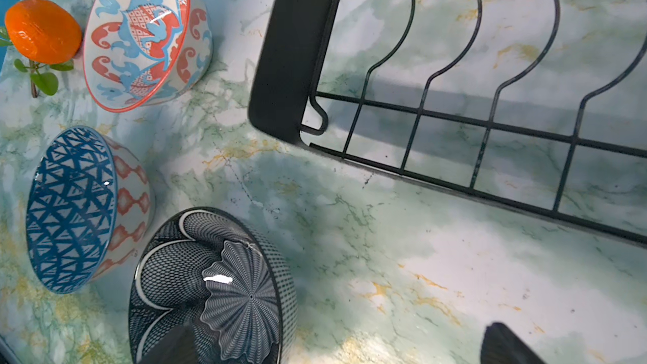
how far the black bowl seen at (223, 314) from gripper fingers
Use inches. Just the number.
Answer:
6.4
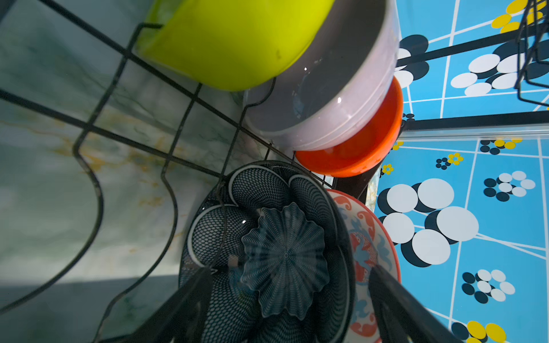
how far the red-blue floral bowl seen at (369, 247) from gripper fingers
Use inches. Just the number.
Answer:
4.2
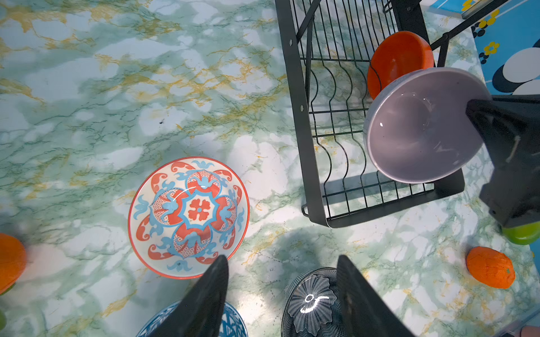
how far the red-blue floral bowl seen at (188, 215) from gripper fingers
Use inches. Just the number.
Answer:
7.8
